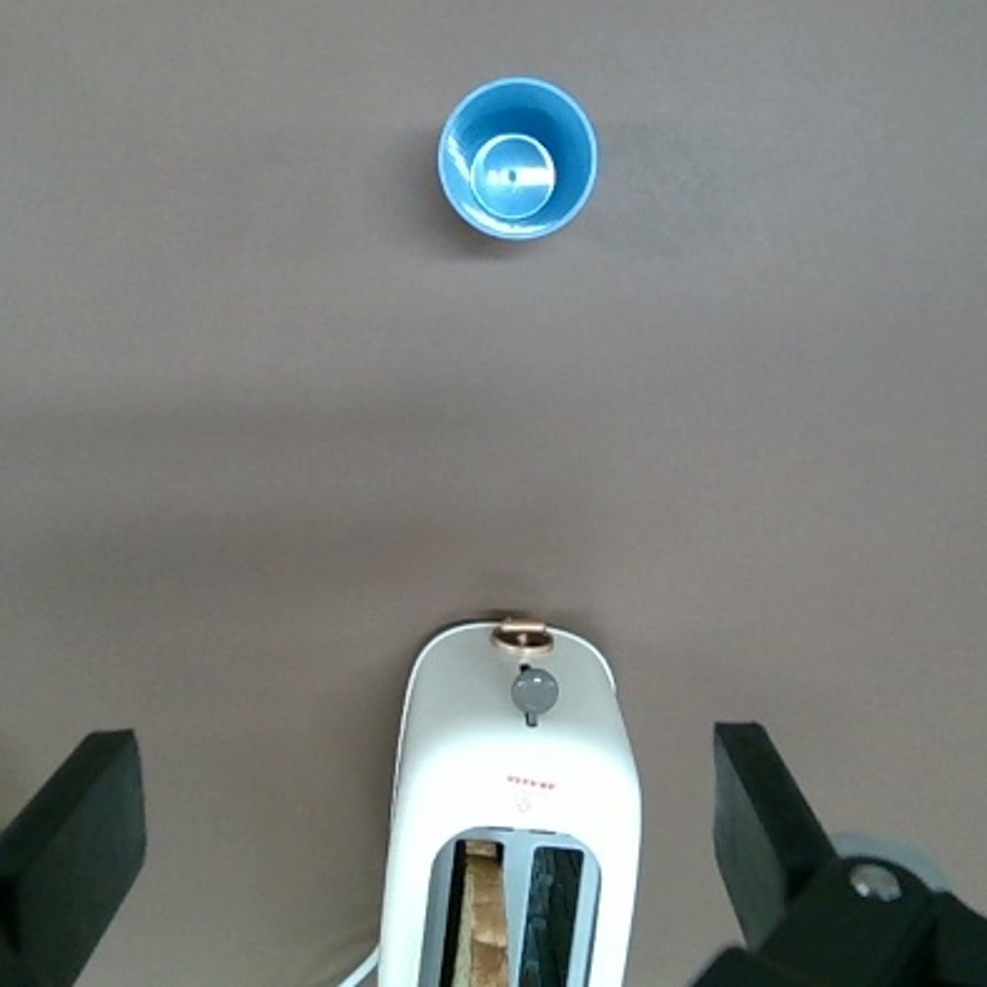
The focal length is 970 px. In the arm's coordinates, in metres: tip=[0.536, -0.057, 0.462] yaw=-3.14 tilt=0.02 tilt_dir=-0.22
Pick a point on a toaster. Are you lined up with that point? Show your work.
Toaster: at (519, 815)
Going straight down, the gripper lands at: (481, 401)
Offset right in the picture ≈ 0.021 m
Offset up in the picture ≈ -0.192 m
Picture right, in the arm's axes = (cos(yaw), sin(yaw)) = (cos(-3.14), sin(-3.14)) = (-1.000, -0.002)
Picture up, in the arm's axes = (-sin(yaw), cos(yaw)) = (0.002, -1.000)
Move = offset right × picture right + offset up × picture up = 0.021 × (-1.000, -0.002) + (-0.192) × (0.002, -1.000) = (-0.021, 0.192) m
Target = tip + move = (0.536, -0.057) + (-0.021, 0.192) = (0.515, 0.135) m
Length of the move = √((-0.021)² + 0.192²) = 0.193 m
Lined up (within 0.02 m)? 0.193 ≥ 0.02, so no
